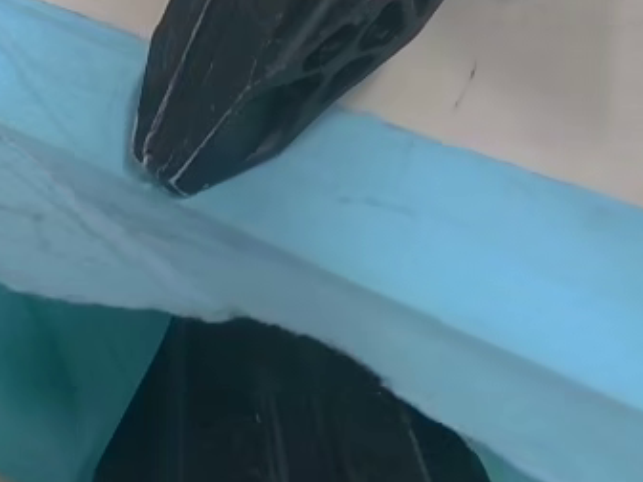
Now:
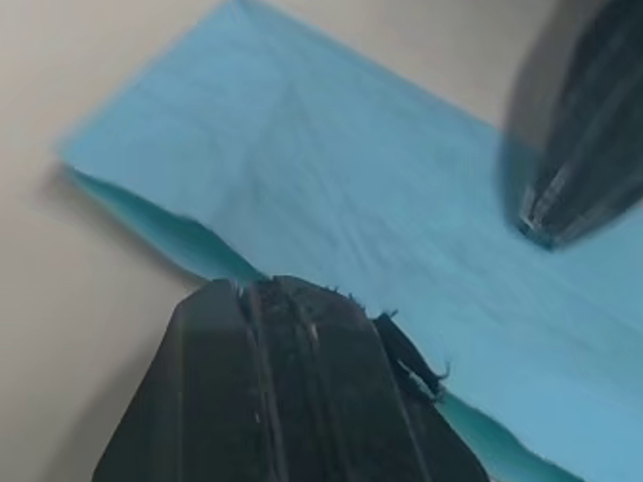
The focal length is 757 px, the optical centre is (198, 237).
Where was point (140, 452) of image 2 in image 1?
on the gripper
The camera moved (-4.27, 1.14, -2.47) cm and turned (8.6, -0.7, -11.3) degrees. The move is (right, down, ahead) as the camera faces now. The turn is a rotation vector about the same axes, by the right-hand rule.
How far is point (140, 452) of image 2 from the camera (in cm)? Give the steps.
In image 1: it moves with the camera, so can't triangulate
Depth ≈ 6.5 cm
